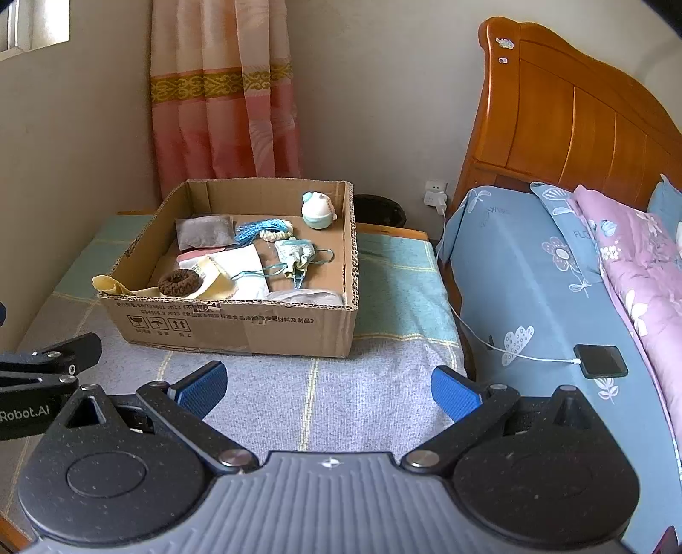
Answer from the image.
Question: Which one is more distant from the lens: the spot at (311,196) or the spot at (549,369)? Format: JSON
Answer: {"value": "spot at (549,369)"}

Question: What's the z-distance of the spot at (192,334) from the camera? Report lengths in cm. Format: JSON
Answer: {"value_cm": 28.5}

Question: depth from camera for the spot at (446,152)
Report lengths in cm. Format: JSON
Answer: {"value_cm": 103.7}

